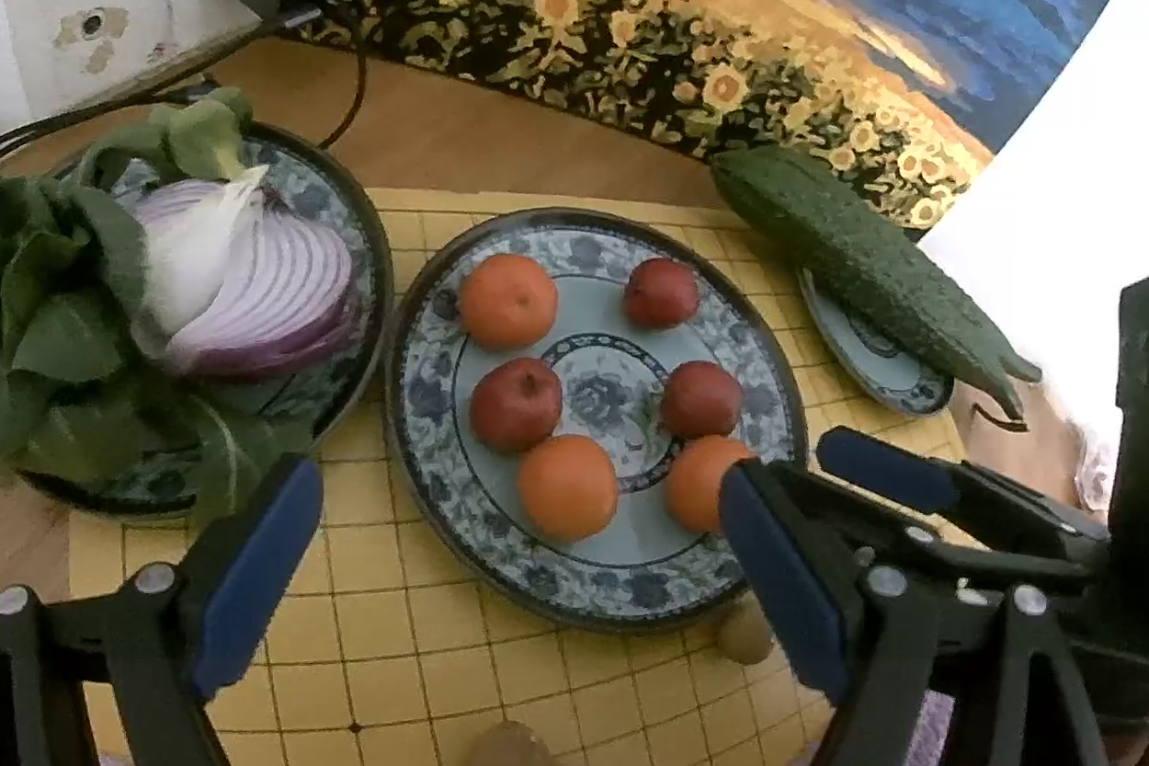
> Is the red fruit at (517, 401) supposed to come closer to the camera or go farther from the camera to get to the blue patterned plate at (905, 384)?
farther
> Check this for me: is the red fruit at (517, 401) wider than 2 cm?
Yes
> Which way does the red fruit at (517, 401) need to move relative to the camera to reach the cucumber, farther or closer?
farther
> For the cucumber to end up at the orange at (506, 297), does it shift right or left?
left
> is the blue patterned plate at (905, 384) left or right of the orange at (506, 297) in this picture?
right
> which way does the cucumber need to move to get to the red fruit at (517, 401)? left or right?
left
